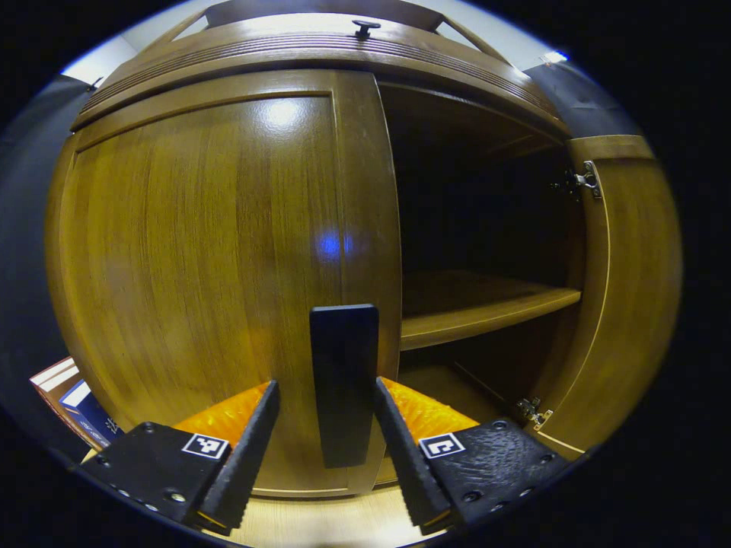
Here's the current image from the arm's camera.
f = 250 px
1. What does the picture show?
A fisheye view of a wooden cabinet with one door closed and the other open, with a two-fingered gripper in front of it.
2. Q: distance between the shelf at (485,304) and pixel (316,181)? A rough figure will do. Write numbers in words.
seventeen centimetres
3. How far away from the viewer does the dark upright handle at (344,380) sit? A rough figure will do. Write numbers in words.
twelve centimetres
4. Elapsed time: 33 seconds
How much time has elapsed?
33 seconds
5. Guess how far pixel (122,277) is from the lens. A rough figure will do. Write numbers in words.
nine centimetres
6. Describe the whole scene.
A brown wooden cabinet fills most of the view, with its left door closed and its right door open to show a shelf and an empty-looking interior. A dark upright piece is on the closed door, between two black gripper fingers with orange parts and square markers. Above the doors is a ridged wooden panel with a dark knob, and some boxes or books are partly visible at the lower left.
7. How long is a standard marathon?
About 42.2 kilometres
8. Which of the two, the shelf at (485,304) or pixel (316,181), is further from the camera?
the shelf at (485,304)
